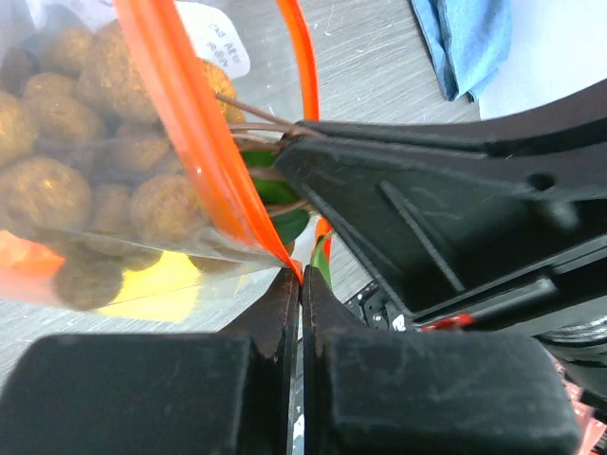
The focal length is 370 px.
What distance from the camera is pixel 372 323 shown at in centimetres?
53.2

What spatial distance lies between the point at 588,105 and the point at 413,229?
2.82 inches

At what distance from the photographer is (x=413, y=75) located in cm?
49.0

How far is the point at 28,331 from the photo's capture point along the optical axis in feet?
0.956

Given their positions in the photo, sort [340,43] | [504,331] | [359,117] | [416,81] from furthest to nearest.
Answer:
[416,81] > [359,117] > [340,43] > [504,331]

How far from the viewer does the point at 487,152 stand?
126 mm

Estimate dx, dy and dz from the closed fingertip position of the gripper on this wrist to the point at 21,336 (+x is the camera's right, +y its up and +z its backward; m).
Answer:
(-0.220, -0.067, -0.140)

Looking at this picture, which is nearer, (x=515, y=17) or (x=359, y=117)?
(x=359, y=117)

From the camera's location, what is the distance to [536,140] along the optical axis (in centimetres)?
12.3

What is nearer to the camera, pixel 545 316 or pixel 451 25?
pixel 545 316

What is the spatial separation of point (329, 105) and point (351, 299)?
25.4 cm

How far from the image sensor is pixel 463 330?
0.463 ft

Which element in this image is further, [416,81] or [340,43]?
[416,81]

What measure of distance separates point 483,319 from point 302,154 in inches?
3.52

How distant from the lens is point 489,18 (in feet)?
1.639

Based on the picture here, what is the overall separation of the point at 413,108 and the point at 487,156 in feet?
1.355

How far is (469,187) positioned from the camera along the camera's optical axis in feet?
0.376

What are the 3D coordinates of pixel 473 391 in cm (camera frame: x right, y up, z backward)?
(1.4, -1.4, -3.1)

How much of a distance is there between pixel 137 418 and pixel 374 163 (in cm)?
10.1

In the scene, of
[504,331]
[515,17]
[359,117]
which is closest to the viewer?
[504,331]

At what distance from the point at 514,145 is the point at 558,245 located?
0.036 m

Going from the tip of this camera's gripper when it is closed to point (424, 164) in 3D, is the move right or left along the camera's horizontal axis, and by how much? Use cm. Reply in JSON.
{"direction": "right", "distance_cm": 4.0}

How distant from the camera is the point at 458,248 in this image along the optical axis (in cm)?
13.2

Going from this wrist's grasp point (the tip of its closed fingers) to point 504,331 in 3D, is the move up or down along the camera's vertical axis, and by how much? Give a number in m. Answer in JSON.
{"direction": "down", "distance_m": 0.020}

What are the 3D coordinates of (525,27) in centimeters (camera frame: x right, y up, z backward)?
(33.3, 30.3, -55.1)

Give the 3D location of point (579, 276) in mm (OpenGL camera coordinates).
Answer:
(89, -15, -118)

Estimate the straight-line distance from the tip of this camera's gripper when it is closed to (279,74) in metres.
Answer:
0.285
